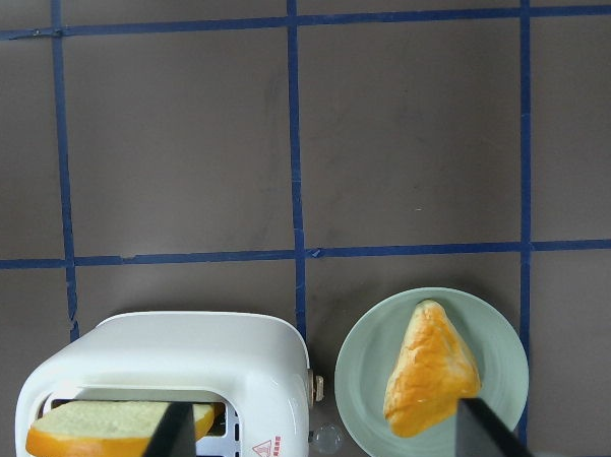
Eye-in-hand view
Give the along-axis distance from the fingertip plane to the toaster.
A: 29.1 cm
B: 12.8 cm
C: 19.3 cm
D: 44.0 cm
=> C
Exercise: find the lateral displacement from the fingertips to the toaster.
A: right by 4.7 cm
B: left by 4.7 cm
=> B
